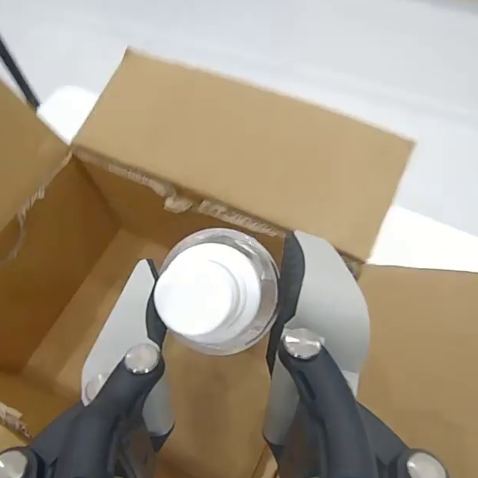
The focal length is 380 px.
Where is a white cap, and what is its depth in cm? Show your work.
Location: (208, 296)
Opposite edges: (186, 338), (232, 246)
Size in pixels = sqrt((232 - 186)^2 + (338 - 246)^2) = 103 px
Real size: about 2.7 cm
Depth = focal length * real size / size in pixels = 380 * 2.7 / 103 = 10.0 cm
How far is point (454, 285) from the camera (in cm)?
25.5
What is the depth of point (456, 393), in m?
0.22
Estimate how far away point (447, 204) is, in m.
1.24
